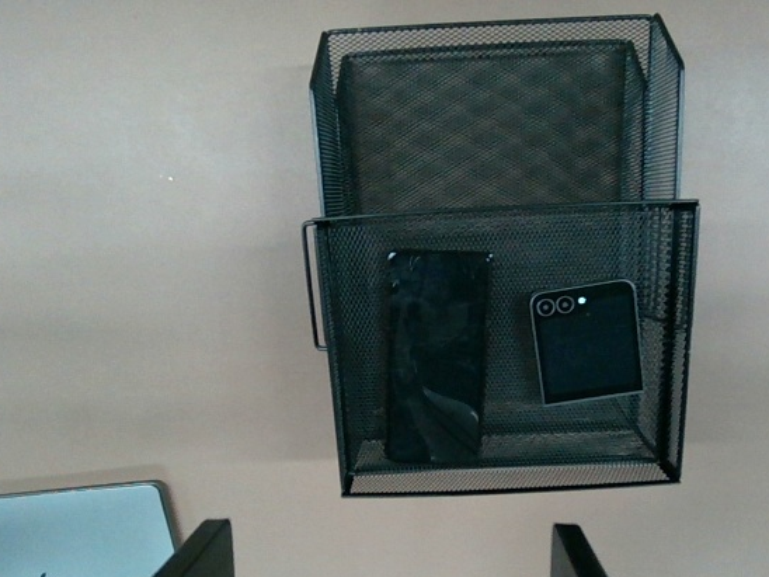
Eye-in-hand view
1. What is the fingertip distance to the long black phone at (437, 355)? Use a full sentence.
The distance separating the long black phone at (437, 355) from the fingertips is 22.4 cm.
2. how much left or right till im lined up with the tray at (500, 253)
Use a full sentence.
To line the gripper up with the tray at (500, 253), it needs to move 5.9 cm to the right.
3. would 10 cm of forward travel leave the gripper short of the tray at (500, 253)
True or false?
true
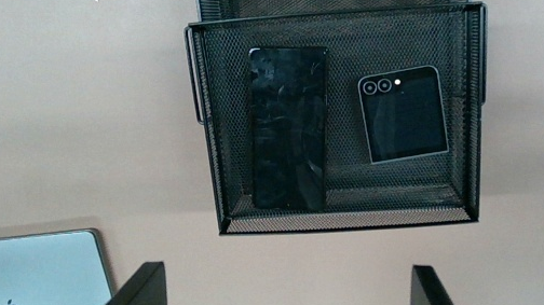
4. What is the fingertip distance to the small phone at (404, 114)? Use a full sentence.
The distance separating the small phone at (404, 114) from the fingertips is 23.9 cm.
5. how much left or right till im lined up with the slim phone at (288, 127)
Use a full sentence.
To line the gripper up with the slim phone at (288, 127), it needs to move 1.6 cm to the left.
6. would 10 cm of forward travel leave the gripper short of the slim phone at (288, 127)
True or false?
true
